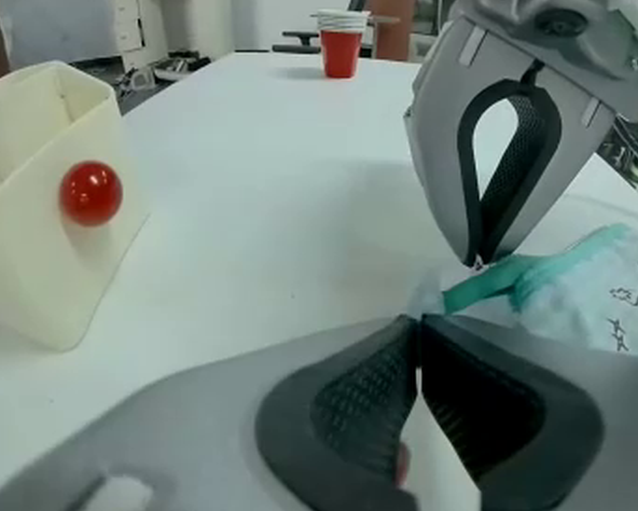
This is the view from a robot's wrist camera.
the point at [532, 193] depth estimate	10 cm
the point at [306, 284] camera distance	15 cm
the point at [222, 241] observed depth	18 cm
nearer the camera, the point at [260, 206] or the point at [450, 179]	the point at [450, 179]
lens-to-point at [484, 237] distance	12 cm
